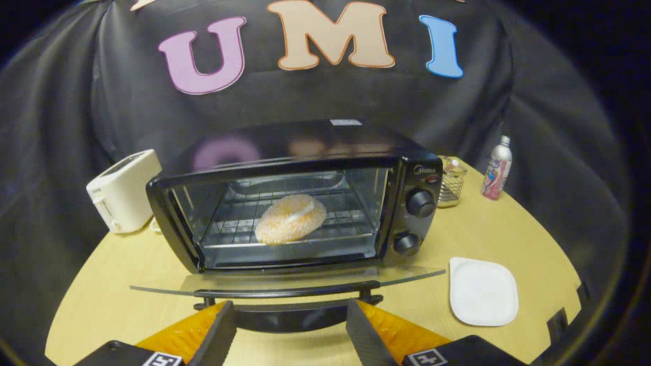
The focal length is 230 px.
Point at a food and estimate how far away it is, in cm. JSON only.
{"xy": [294, 216], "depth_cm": 26.9}
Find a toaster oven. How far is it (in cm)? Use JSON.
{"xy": [342, 161], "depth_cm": 21.7}
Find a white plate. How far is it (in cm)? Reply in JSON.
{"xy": [482, 280], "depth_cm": 26.4}
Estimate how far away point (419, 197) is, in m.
0.233
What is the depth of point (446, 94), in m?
0.542
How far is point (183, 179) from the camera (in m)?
0.220
